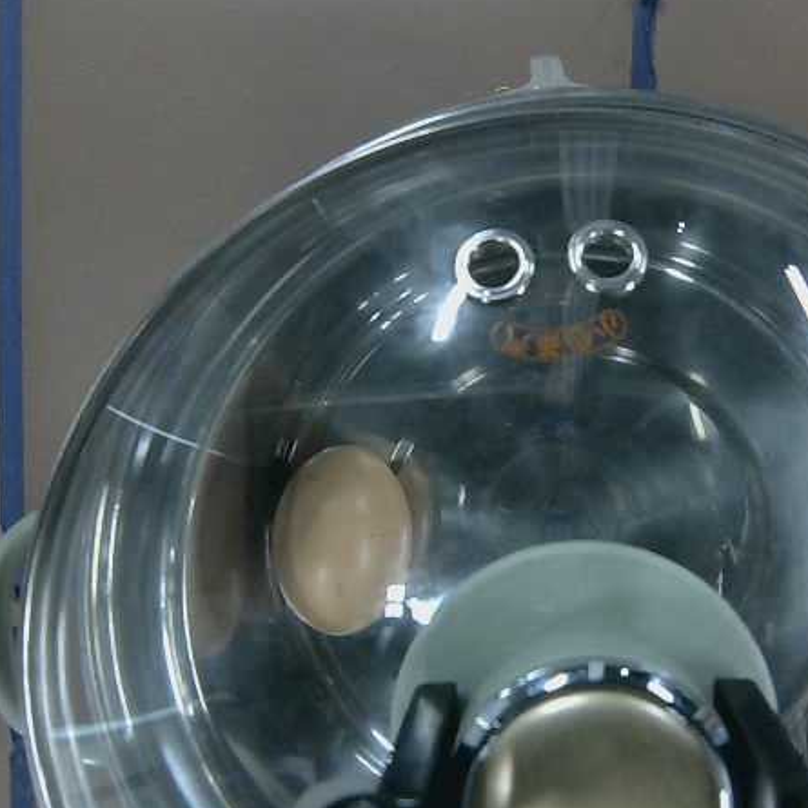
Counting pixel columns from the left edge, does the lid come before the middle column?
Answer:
No.
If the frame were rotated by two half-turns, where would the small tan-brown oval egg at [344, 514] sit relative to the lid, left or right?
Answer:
Left.
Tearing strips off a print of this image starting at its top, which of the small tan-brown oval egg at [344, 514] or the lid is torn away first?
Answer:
The lid.
